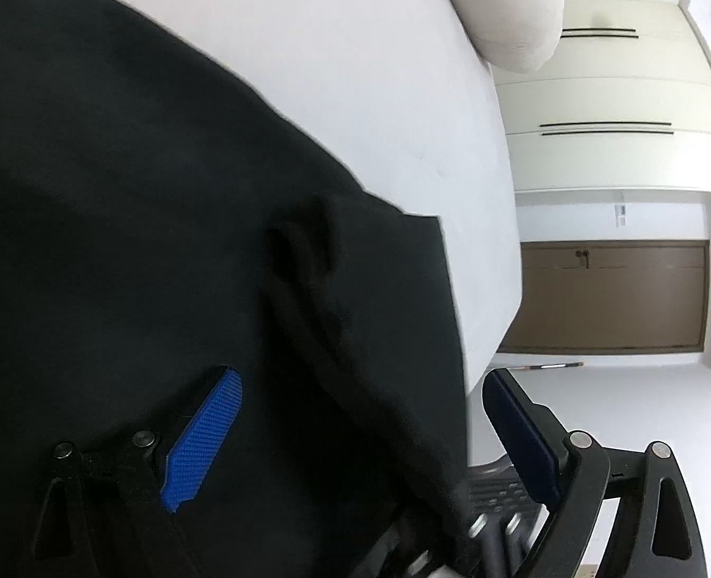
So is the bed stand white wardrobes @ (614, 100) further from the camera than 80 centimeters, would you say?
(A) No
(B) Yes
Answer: B
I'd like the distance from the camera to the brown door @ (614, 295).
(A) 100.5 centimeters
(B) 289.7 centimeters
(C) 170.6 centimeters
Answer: C
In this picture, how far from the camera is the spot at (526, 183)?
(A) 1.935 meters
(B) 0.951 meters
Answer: A
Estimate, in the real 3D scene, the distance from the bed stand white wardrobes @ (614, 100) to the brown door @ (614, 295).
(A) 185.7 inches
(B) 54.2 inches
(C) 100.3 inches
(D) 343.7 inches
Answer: B
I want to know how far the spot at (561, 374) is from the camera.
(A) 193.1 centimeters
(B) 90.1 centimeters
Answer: A
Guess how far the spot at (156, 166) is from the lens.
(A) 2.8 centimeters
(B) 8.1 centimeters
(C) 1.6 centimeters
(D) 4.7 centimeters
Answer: B
